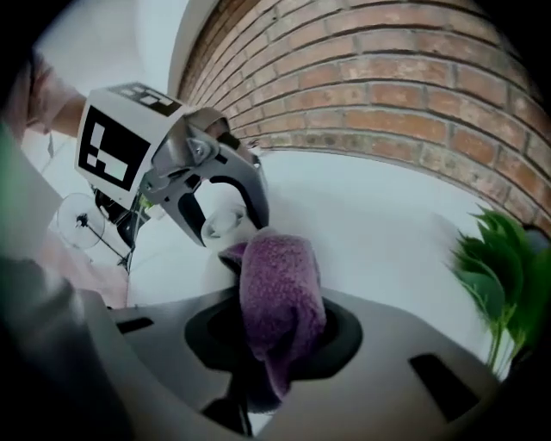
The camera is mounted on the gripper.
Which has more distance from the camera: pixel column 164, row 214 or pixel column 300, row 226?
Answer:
It's pixel column 164, row 214.
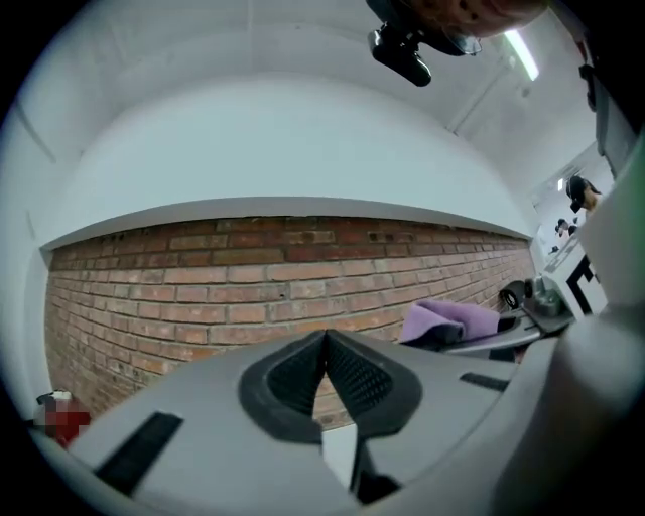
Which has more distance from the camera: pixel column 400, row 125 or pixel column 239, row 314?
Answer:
It's pixel column 400, row 125.
